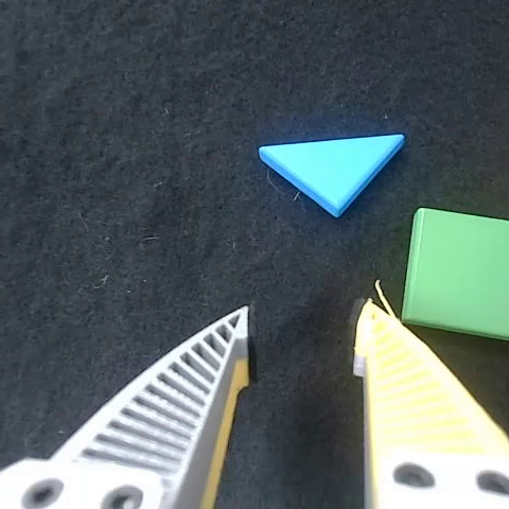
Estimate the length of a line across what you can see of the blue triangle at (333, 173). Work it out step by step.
Physical span ≈ 2.6 cm
Edges: (331, 140), (337, 216)
Apparent span = √((337 - 331)² + (216 - 140)²) = 76 px
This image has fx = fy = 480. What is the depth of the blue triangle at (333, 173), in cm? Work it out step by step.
Depth = focal length × physical span / apparent span = 480 × 2.6 / 76 = 16.4 cm
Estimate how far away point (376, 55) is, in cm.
17.3
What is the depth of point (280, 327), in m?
0.152
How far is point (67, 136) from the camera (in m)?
0.175
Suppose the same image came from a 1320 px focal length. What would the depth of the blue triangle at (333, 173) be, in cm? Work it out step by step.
Depth = focal length × physical span / apparent span = 1320 × 2.6 / 76 = 45.2 cm
